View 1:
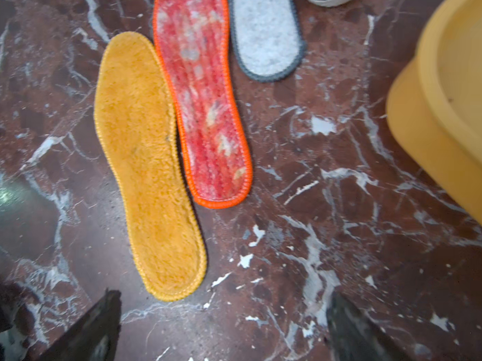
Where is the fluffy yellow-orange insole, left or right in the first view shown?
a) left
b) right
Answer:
a
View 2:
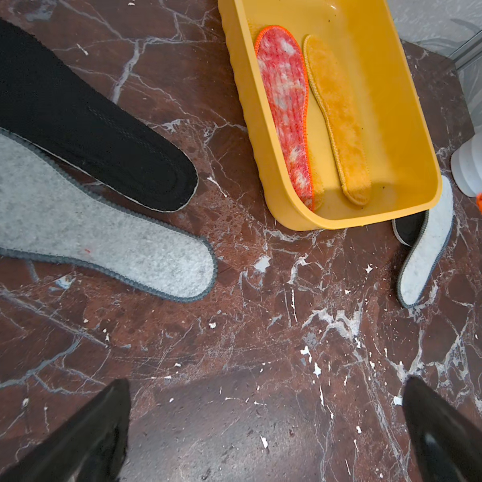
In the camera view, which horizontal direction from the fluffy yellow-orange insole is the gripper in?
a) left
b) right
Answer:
a
